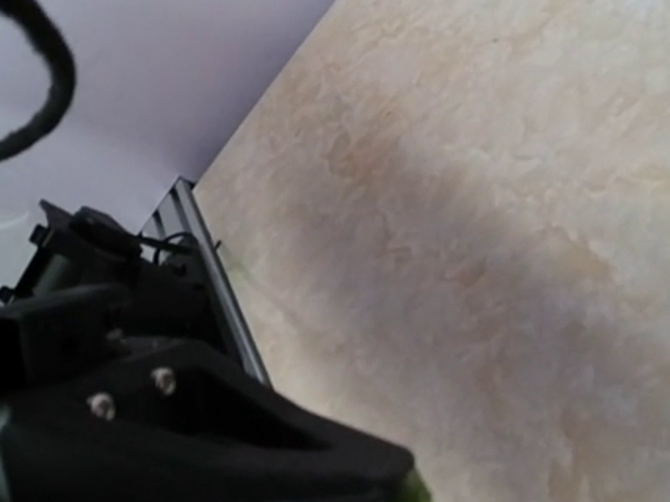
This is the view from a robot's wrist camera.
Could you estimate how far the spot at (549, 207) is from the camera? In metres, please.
~0.389 m

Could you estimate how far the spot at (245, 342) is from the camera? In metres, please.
~0.546 m

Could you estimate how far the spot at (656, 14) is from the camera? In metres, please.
~0.393 m

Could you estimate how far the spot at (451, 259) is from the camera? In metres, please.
~0.428 m

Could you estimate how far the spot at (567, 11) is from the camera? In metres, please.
~0.451 m

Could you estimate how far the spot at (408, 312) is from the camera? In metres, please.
~0.432 m

